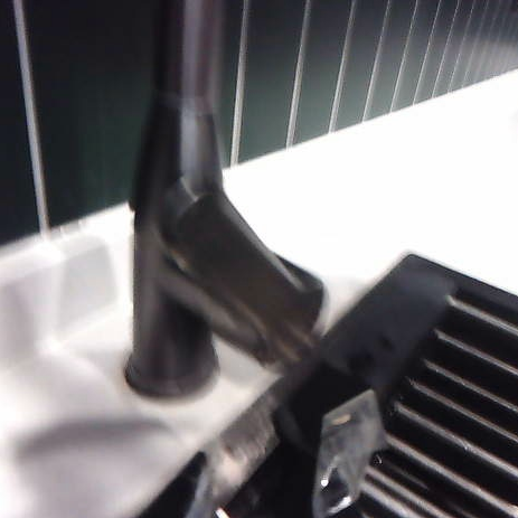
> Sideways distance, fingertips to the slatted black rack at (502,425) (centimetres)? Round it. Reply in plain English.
Around 15 centimeters right.
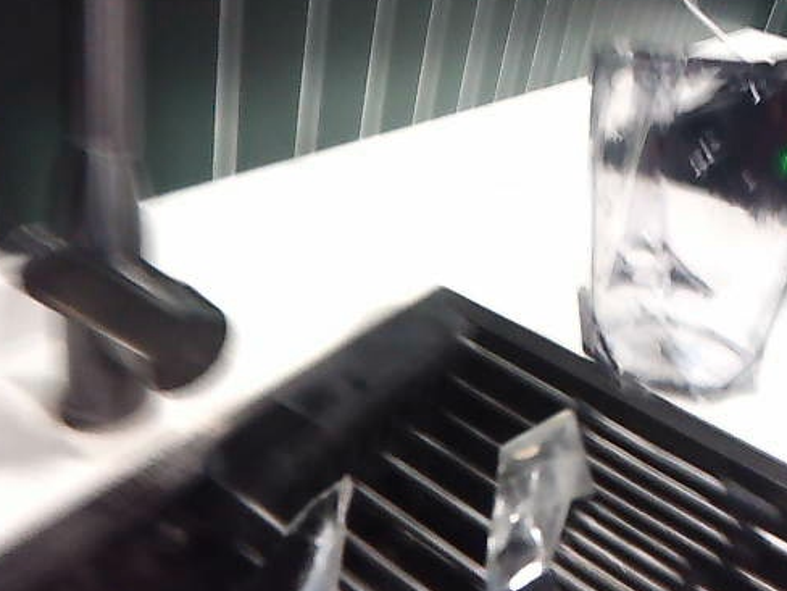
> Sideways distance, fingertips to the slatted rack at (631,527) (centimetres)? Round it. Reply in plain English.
Around 10 centimeters right.
